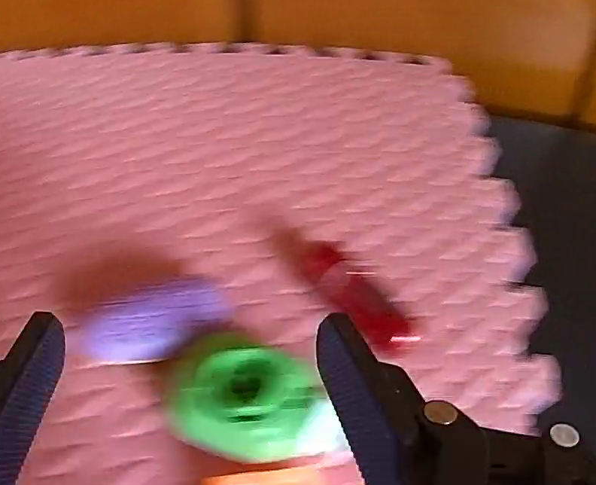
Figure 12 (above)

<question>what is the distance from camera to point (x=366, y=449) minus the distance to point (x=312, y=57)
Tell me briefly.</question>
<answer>Close to -32.0cm.</answer>
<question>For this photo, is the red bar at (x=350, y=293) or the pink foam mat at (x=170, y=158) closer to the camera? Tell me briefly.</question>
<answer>Should be the red bar.</answer>
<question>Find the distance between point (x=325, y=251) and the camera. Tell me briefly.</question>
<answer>Close to 24.3cm.</answer>
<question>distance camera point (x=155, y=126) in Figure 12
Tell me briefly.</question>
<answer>The camera is 33.5cm from point (x=155, y=126) in Figure 12.</answer>
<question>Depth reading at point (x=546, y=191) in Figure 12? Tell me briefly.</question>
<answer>Approximately 34.0cm.</answer>
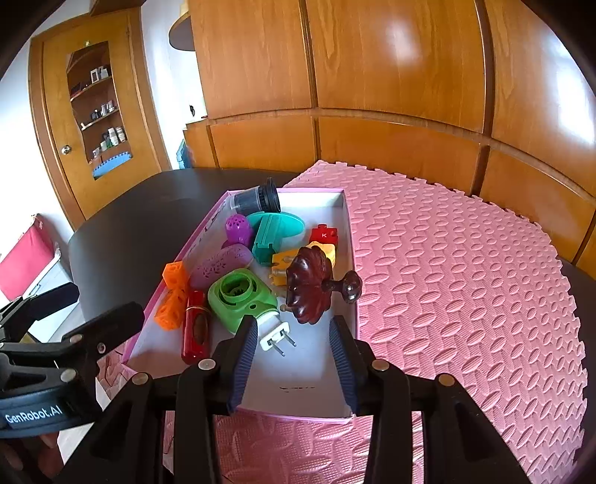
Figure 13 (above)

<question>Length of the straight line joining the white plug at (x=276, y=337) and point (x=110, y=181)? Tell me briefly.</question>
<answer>Just about 190.8cm.</answer>
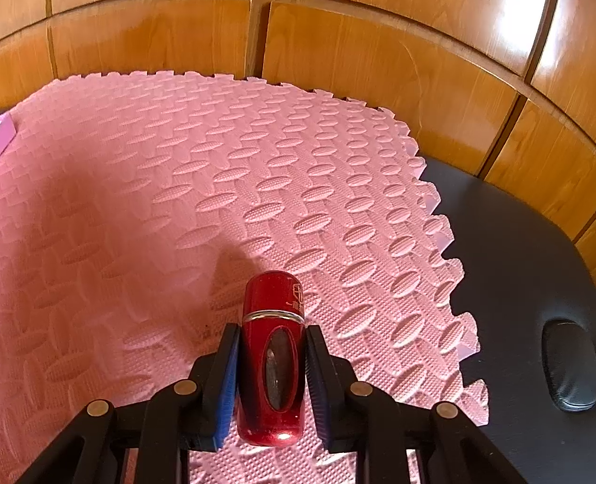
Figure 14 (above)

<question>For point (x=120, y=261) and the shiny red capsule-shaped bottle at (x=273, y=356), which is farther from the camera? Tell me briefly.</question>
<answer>Point (x=120, y=261) is the farther one.</answer>
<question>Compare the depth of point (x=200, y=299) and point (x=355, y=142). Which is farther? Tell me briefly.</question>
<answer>Looks like point (x=355, y=142).</answer>
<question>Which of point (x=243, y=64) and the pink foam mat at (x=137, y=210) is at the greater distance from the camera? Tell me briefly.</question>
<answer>Point (x=243, y=64) lies farther out.</answer>
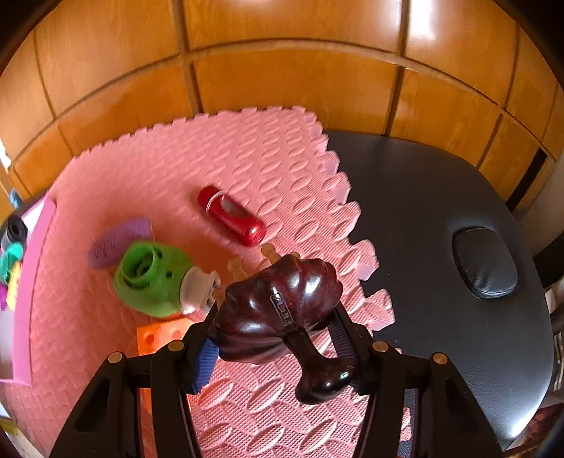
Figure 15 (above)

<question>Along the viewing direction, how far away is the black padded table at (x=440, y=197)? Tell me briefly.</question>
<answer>Close to 24.9cm.</answer>
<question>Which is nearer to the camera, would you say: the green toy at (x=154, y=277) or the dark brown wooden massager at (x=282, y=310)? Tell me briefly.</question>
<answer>The dark brown wooden massager, it seems.</answer>
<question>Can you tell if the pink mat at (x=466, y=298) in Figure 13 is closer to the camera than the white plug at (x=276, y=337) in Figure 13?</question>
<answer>No</answer>
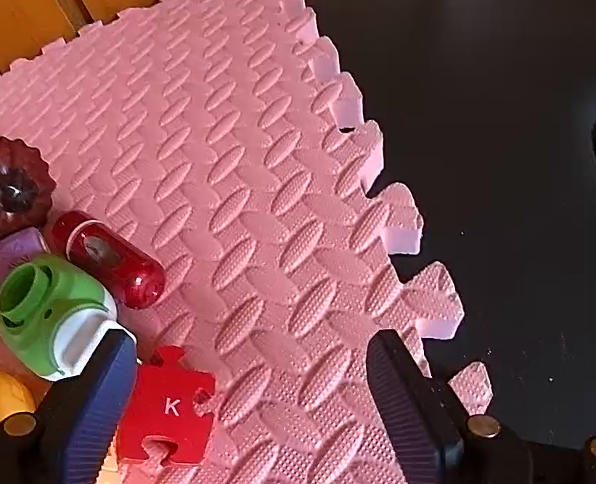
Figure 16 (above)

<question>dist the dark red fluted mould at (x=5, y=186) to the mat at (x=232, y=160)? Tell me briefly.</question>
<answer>They're about 12.3cm apart.</answer>
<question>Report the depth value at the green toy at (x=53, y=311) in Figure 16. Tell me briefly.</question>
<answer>The green toy at (x=53, y=311) in Figure 16 sits about 15.6cm away.</answer>
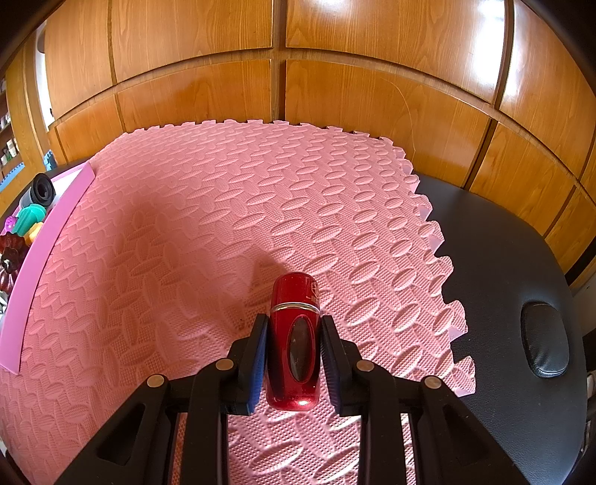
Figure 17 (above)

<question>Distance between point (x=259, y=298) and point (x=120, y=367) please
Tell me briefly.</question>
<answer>About 10.3cm.</answer>
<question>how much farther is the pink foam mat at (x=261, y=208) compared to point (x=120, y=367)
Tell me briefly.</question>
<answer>Looks like 9.2cm.</answer>
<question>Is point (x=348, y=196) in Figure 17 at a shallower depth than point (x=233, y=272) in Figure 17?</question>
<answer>No</answer>
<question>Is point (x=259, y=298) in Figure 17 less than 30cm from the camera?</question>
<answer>Yes</answer>
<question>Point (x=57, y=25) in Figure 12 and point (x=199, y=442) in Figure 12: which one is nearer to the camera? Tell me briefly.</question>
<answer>Point (x=199, y=442) in Figure 12, I think.</answer>
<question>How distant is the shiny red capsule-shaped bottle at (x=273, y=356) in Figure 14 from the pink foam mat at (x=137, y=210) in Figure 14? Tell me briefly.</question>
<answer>The distance is about 12.9cm.</answer>
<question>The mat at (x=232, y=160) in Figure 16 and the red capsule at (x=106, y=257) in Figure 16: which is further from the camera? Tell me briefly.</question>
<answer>I'd go with the mat.</answer>
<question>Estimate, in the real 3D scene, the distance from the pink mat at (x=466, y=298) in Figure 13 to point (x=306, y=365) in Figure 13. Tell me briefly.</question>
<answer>My estimate is 18.7cm.</answer>
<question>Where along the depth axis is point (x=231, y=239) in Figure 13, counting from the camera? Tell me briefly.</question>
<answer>It's roughly 26.0cm from the lens.</answer>
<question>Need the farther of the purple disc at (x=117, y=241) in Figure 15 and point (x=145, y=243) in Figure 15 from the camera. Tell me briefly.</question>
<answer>Probably the purple disc at (x=117, y=241) in Figure 15.</answer>
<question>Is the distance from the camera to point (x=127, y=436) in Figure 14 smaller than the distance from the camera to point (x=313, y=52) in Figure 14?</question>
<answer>Yes</answer>
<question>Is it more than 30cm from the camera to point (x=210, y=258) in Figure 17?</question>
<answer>No</answer>
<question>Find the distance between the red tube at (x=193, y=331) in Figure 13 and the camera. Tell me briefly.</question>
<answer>Roughly 17.2cm from the viewpoint.</answer>
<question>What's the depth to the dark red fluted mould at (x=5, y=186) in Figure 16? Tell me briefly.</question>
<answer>Roughly 18.9cm from the viewpoint.</answer>
